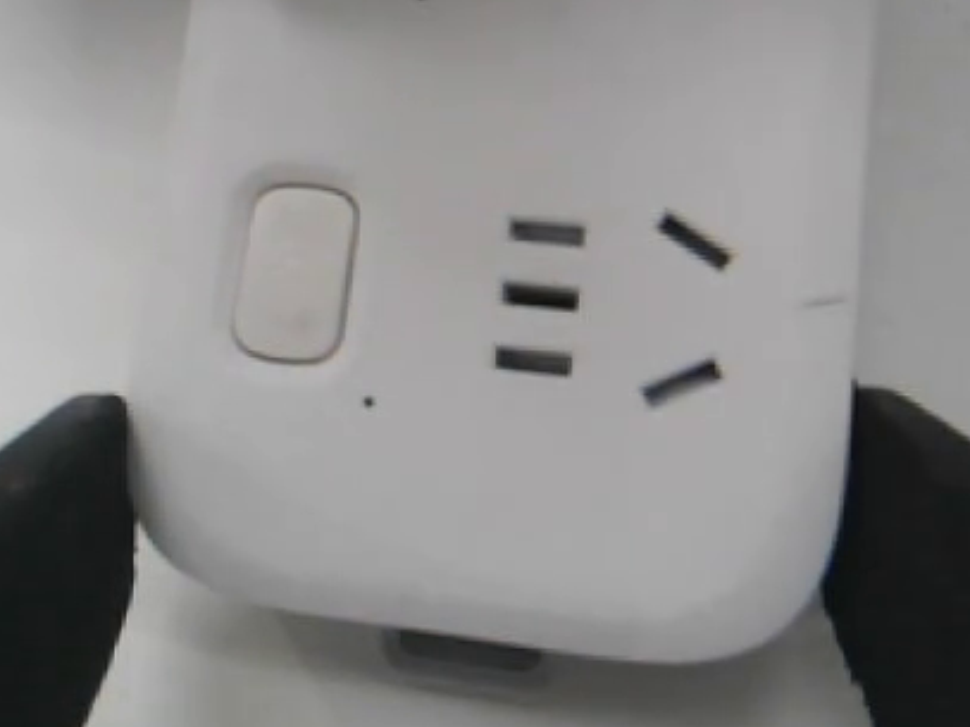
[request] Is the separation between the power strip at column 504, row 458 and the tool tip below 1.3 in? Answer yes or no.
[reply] yes
